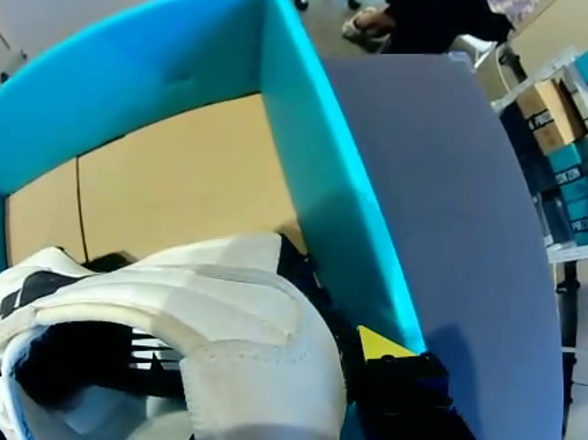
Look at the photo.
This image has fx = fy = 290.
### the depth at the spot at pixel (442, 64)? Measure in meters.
0.320m

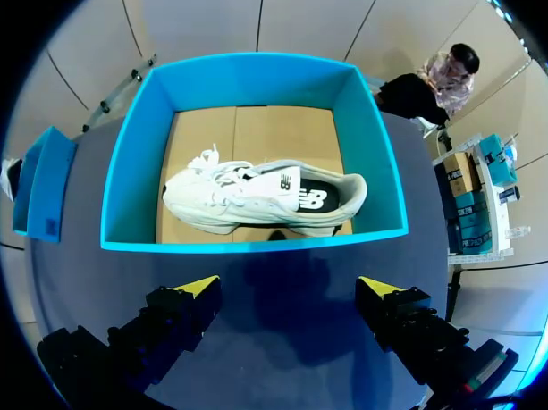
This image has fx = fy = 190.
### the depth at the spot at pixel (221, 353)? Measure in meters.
0.250m

